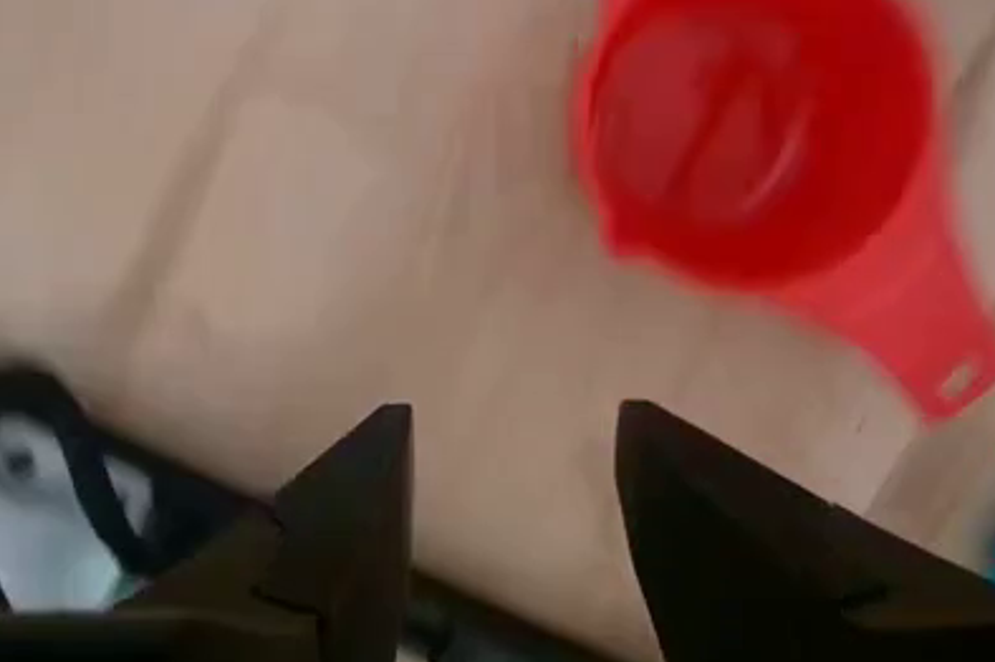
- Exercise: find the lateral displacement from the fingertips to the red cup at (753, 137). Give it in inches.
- 3.1 in right to line up with the red cup at (753, 137).
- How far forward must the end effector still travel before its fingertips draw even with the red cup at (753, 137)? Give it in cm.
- Estimated 13.9 cm.
